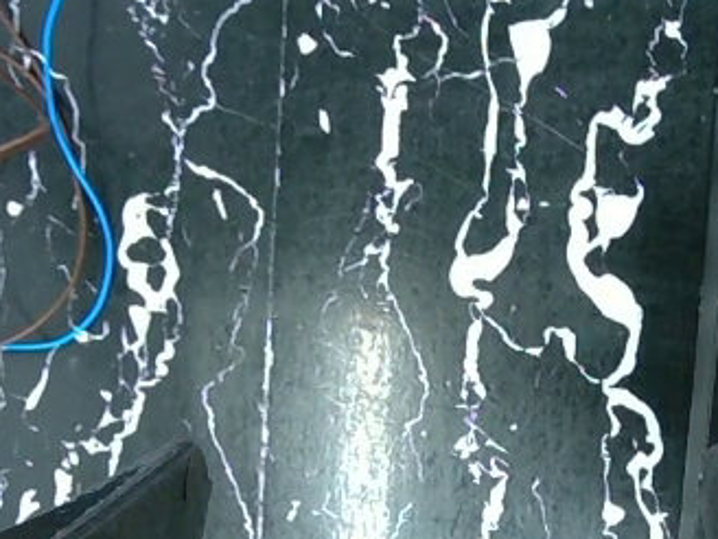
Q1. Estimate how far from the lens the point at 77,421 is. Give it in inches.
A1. Looks like 13.5 inches.

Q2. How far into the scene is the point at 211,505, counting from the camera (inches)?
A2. 12.6 inches from the camera.

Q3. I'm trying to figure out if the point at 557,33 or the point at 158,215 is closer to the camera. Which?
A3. Pretty sure it's the point at 557,33.

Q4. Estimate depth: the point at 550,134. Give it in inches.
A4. Approximately 11.1 inches.

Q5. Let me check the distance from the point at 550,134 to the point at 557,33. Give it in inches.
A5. ~1.3 inches

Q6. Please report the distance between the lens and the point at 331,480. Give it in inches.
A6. 12.0 inches.

